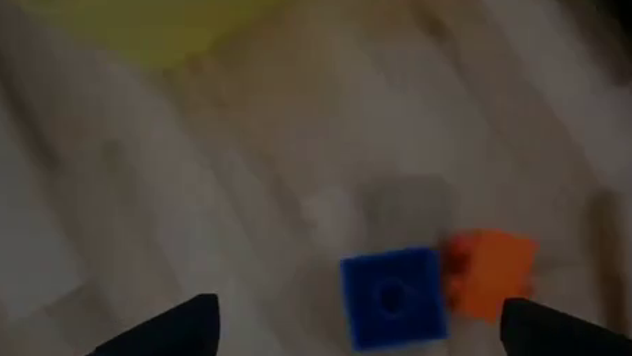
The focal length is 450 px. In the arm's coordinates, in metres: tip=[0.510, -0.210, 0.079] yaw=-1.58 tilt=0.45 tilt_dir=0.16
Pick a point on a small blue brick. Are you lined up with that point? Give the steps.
Small blue brick: pixel (393, 298)
Where the gripper would land: (365, 301)
Offset right in the image: about 0.010 m
Offset up in the image: about 0.001 m
Image right, in the arm's axes = (cos(yaw), sin(yaw)) = (cos(-1.58), sin(-1.58)) = (-0.009, -1.000)
Image up, in the arm's axes = (-sin(yaw), cos(yaw)) = (1.000, -0.009)
Move = offset right * image right + offset up * image up = 0.010 * (-0.009, -1.000) + 0.001 * (1.000, -0.009) = (0.001, -0.010) m
New position = tip + move = (0.510, -0.210) + (0.001, -0.010) = (0.511, -0.220) m
Length of the move = sqrt(0.001^2 + (-0.010)^2) = 0.010 m
Lined up (within 0.02 m)? 0.010 < 0.02, so yes
